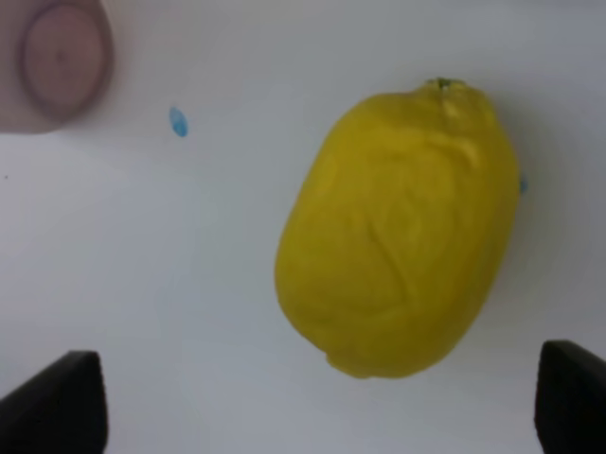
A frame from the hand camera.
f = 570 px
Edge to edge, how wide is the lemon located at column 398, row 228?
5.9 cm

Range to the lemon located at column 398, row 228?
14.6 cm

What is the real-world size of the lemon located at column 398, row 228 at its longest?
8.7 cm

